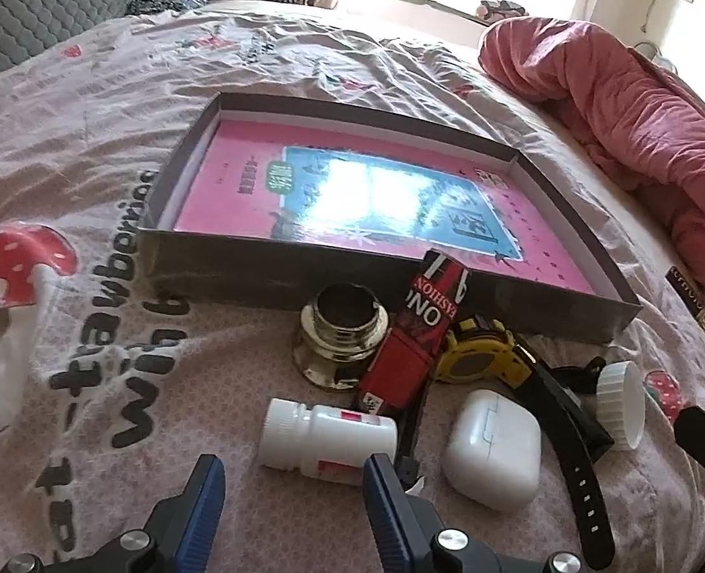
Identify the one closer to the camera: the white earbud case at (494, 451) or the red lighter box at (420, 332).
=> the white earbud case
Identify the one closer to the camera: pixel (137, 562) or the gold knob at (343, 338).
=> pixel (137, 562)
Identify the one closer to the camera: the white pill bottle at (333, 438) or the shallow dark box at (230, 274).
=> the white pill bottle
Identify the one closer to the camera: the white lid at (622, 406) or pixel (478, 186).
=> the white lid at (622, 406)
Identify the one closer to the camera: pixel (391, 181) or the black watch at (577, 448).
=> the black watch at (577, 448)
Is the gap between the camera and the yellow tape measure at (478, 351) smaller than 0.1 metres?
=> no
